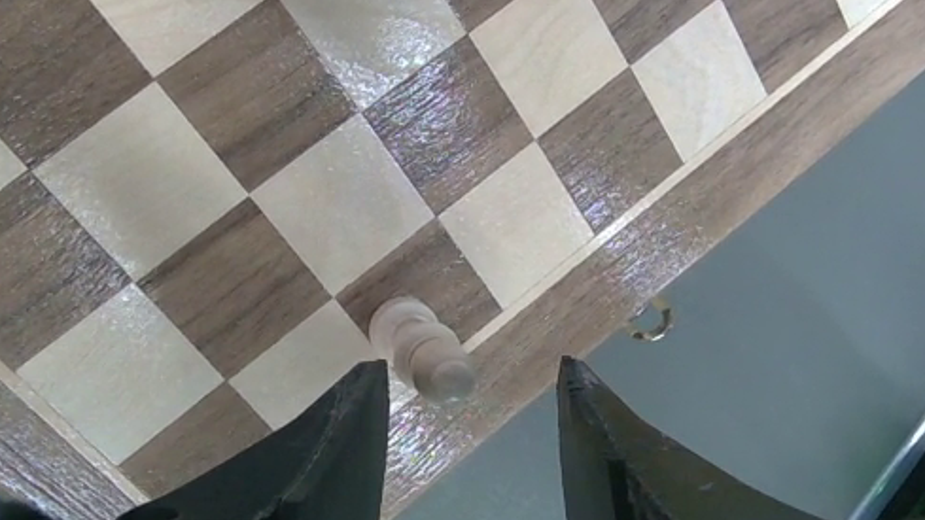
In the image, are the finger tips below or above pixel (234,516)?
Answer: above
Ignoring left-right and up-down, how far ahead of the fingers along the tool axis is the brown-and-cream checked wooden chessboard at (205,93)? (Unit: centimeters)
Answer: 4.8
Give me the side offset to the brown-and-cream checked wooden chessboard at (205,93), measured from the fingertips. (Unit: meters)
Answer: 0.056 left
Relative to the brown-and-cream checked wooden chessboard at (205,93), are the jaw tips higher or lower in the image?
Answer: lower
